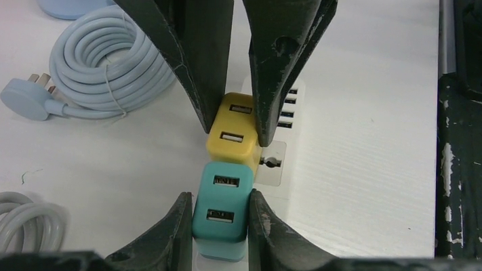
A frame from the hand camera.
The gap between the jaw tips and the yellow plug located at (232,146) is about 27 millimetres.
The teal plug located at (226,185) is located 12 millimetres from the end effector's fingertips.
